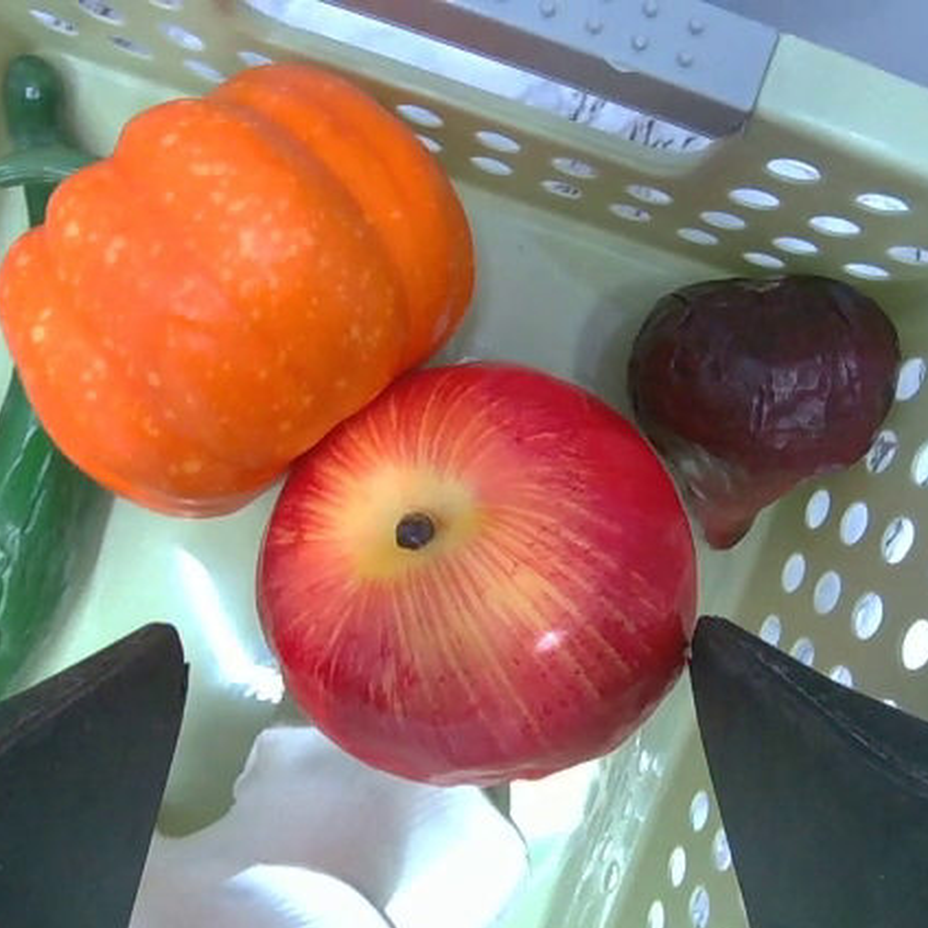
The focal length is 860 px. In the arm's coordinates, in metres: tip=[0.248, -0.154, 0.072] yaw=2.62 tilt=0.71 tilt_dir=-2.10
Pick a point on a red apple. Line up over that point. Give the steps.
Red apple: pixel (476, 581)
Where the gripper would land: (434, 643)
Offset right in the picture: about 0.007 m
Offset up in the picture: about 0.016 m
Picture right, in the arm's axes = (cos(yaw), sin(yaw)) = (cos(2.62), sin(2.62)) = (-0.867, 0.498)
Picture up, in the arm's axes = (-sin(yaw), cos(yaw)) = (-0.498, -0.867)
Move = offset right * picture right + offset up * picture up = 0.007 * (-0.867, 0.498) + 0.016 * (-0.498, -0.867) = (-0.014, -0.010) m
Target = tip + move = (0.248, -0.154) + (-0.014, -0.010) = (0.234, -0.164) m
Distance to move = sqrt((-0.014)^2 + (-0.010)^2) = 0.017 m
Lined up before the move (within 0.02 m)? 0.017 < 0.02, so yes
